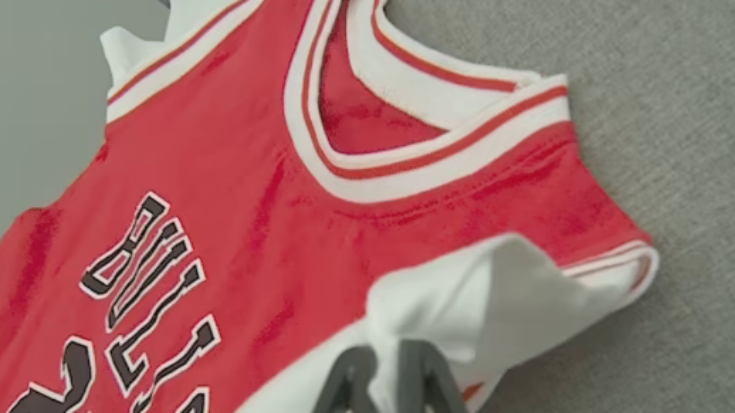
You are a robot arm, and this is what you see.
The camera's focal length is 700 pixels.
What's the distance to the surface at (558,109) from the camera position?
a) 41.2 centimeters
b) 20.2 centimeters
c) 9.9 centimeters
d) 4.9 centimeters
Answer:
b
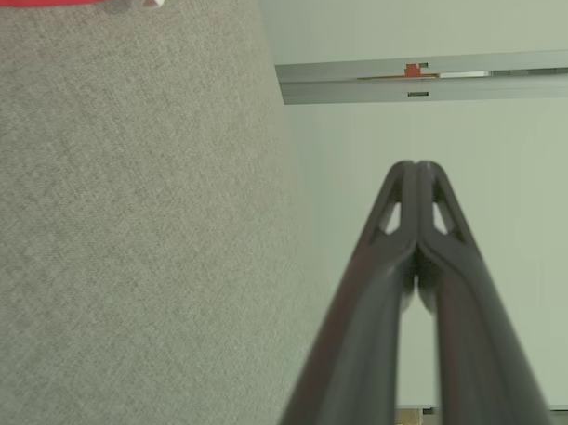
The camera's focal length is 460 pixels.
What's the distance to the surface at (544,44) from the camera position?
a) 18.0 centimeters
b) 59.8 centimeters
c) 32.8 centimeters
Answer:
b
